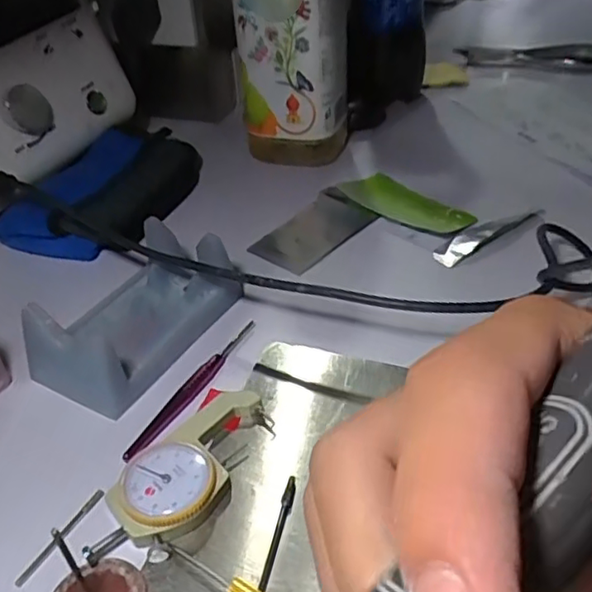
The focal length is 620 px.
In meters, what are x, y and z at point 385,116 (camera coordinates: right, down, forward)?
(0.083, -0.165, 0.570)

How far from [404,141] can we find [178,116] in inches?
8.14

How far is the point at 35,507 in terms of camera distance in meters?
0.254

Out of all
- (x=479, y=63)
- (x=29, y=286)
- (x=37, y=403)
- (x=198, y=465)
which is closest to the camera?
(x=198, y=465)

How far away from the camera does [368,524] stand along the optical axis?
115 mm

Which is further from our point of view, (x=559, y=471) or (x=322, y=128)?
(x=322, y=128)

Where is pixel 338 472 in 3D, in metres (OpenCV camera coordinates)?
(0.009, 0.035, 0.124)

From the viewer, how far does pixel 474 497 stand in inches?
3.35

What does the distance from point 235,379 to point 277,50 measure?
9.72 inches

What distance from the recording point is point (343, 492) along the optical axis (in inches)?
4.79

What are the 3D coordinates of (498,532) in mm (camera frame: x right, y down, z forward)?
(27, 31, 82)

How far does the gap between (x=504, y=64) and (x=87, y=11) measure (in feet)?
1.451

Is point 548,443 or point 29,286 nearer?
point 548,443

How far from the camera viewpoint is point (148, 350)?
31.4 cm

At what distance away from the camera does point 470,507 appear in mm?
84

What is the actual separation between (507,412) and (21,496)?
228 mm

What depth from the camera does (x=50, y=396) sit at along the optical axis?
11.85 inches

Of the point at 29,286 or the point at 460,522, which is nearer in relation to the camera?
the point at 460,522

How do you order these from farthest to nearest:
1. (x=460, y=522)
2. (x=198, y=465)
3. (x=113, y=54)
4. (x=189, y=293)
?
(x=113, y=54), (x=189, y=293), (x=198, y=465), (x=460, y=522)

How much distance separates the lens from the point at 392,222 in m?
0.400

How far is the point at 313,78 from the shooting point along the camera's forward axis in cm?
43.8

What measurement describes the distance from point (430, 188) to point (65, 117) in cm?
27.4

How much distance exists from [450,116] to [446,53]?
0.666ft
